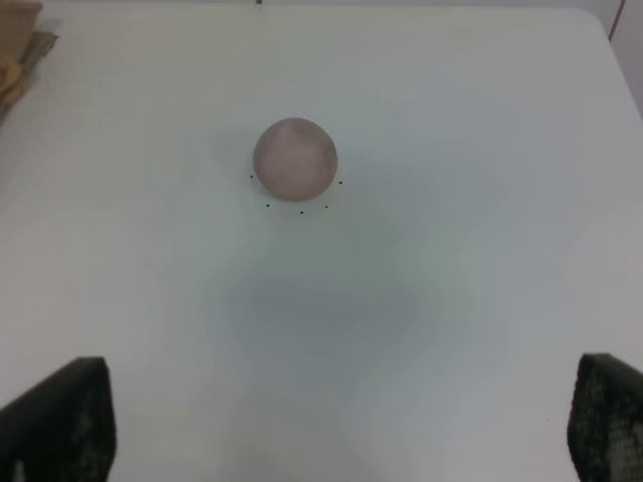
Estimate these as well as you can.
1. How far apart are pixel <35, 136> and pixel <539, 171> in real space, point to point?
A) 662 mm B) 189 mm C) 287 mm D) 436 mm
D) 436 mm
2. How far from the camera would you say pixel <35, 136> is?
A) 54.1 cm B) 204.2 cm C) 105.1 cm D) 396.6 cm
A) 54.1 cm
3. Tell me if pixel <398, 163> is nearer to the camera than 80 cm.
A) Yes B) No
A) Yes
